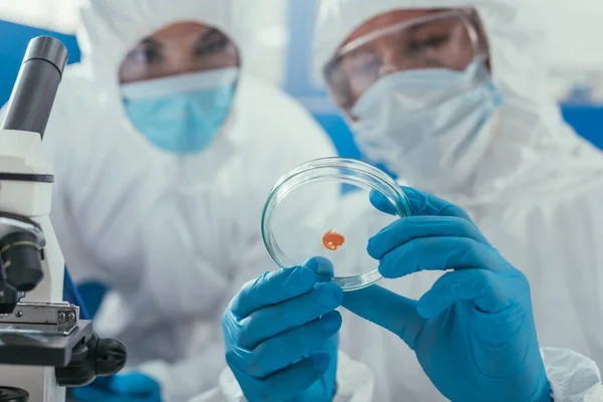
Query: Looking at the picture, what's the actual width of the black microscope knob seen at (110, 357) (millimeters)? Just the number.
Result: 22
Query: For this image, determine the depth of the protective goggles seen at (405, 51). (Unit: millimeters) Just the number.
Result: 782
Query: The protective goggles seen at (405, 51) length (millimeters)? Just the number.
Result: 146
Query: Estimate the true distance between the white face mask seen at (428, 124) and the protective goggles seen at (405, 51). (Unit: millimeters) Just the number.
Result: 67
